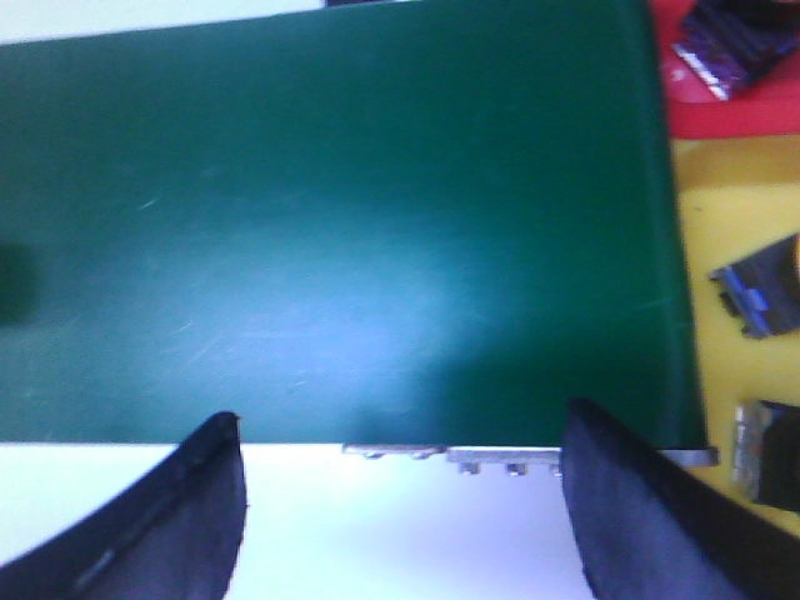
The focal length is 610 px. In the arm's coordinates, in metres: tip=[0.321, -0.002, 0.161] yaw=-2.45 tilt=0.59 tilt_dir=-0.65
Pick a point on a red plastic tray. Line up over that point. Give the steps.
Red plastic tray: pixel (768, 109)
Spot straight below the gripper: (444, 439)
Error right in the picture ≈ 0.122 m
Error up in the picture ≈ 0.114 m
Picture right, in the arm's axes = (cos(yaw), sin(yaw)) = (cos(-2.45), sin(-2.45)) = (-0.770, -0.638)
Picture up, in the arm's axes = (-sin(yaw), cos(yaw)) = (0.638, -0.770)
Move = error right × picture right + error up × picture up = 0.122 × (-0.770, -0.638) + 0.114 × (0.638, -0.770) = (-0.021, -0.166) m
Target = tip + move = (0.321, -0.002) + (-0.021, -0.166) = (0.300, -0.168) m
Length of the move = √((-0.021)² + (-0.166)²) = 0.167 m
Lined up to begin with (within 0.02 m)? 0.167 ≥ 0.02, so no
